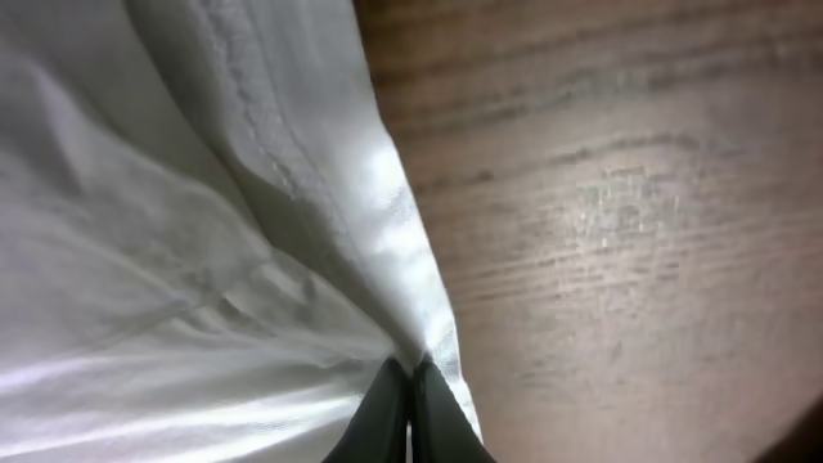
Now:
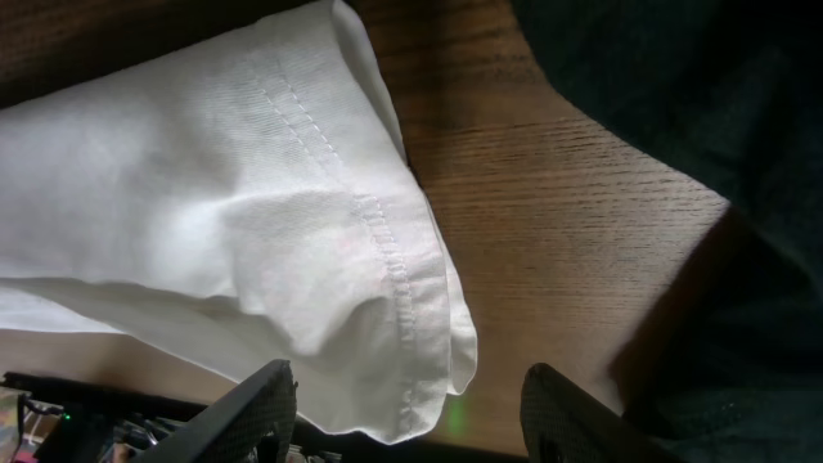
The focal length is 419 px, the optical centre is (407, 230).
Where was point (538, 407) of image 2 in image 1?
on the gripper
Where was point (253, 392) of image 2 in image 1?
on the gripper
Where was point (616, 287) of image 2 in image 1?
[794, 363]
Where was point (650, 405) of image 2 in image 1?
out of view
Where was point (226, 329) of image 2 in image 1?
out of view
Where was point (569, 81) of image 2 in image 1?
moved
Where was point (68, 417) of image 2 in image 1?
out of view
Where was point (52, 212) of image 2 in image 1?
out of view
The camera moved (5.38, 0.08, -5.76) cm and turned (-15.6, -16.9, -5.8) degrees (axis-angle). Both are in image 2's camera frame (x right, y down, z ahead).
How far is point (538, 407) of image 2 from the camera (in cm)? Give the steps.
In image 1: it moves with the camera, so can't triangulate
Depth by eye ≈ 8.5 cm
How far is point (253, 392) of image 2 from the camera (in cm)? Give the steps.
In image 1: it moves with the camera, so can't triangulate
Depth by eye ≈ 7.4 cm
